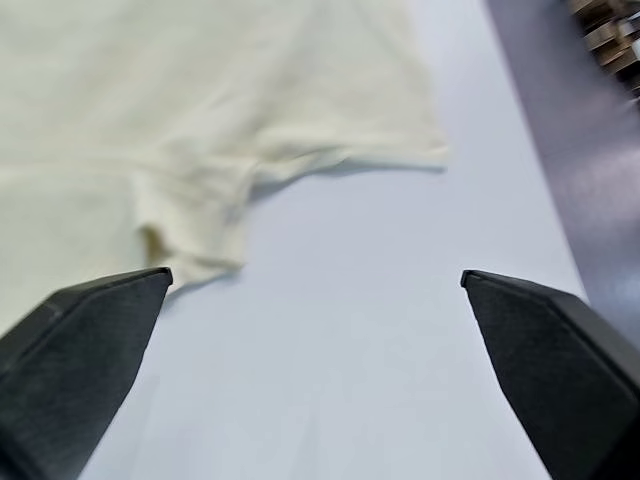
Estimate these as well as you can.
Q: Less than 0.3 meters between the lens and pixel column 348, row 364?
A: yes
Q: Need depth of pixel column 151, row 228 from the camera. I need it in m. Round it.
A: 0.13 meters.
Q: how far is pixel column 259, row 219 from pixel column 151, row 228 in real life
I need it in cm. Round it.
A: 6 centimeters or so.
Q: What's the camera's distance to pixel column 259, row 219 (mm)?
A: About 180 millimeters.
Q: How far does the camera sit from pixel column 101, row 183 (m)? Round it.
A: About 0.13 meters from the camera.
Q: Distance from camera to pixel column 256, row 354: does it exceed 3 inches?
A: yes
